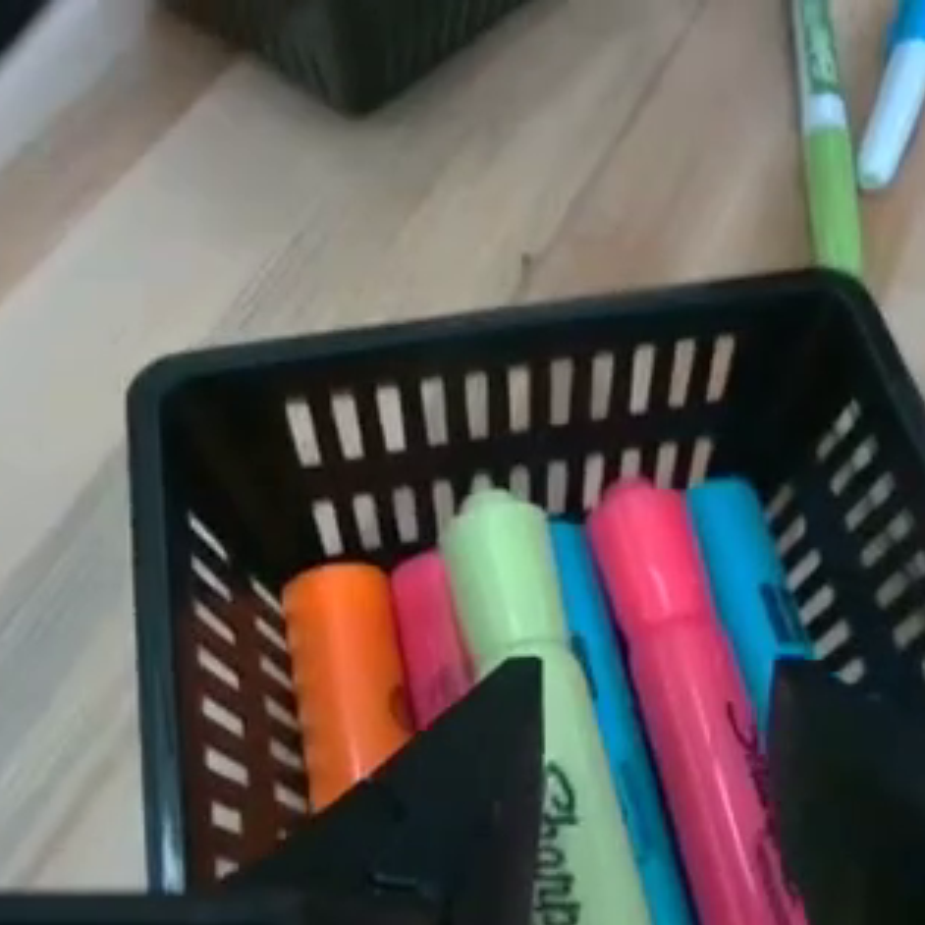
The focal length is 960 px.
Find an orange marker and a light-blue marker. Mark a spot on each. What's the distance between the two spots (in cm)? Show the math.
Orange marker: pixel (337, 599), depth ≈ 15.6 cm
Light-blue marker: pixel (584, 605), depth ≈ 15.4 cm
Offset across the image ≈ 4.0 cm
Depth offset = 15.6 - 15.4 = 0.2 cm
Distance = √(offset across the image² + depth offset²) = √(4.0² + 0.2²) = 4.0 cm
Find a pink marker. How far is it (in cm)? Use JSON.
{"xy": [696, 702], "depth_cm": 14.3}
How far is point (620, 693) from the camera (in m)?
0.150
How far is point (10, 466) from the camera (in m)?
0.185
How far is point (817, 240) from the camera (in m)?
0.222
